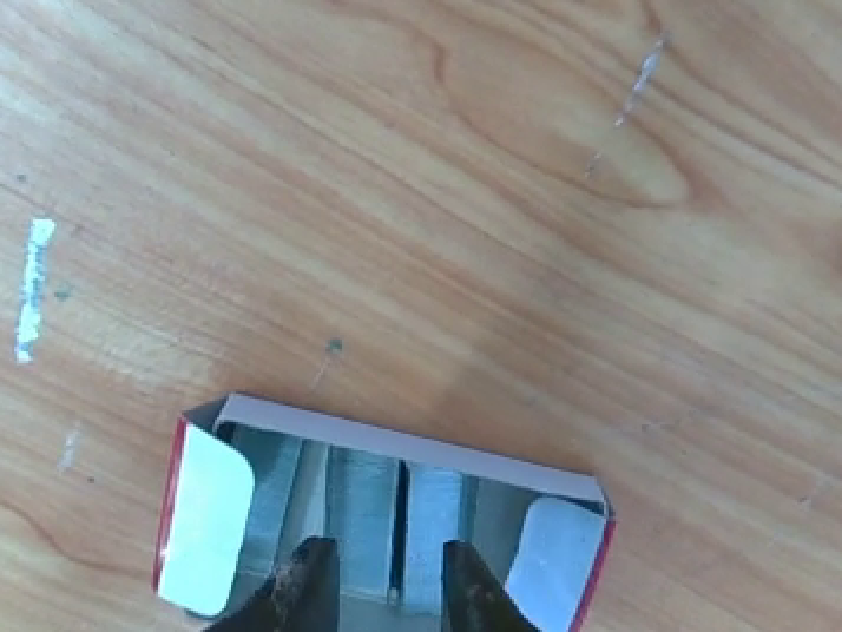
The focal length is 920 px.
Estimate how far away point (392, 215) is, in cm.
14.7
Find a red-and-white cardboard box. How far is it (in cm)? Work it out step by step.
Position in the image: (270, 477)
Endpoints: (167, 492), (592, 591)
Apparent size = sqrt((592 - 167)^2 + (591 - 492)^2) = 436 px
Real size ≈ 7.6 cm
Depth = focal length * real size / apparent size = 920 * 7.6 / 436 = 16.0 cm
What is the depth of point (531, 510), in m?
0.159
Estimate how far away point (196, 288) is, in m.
0.153
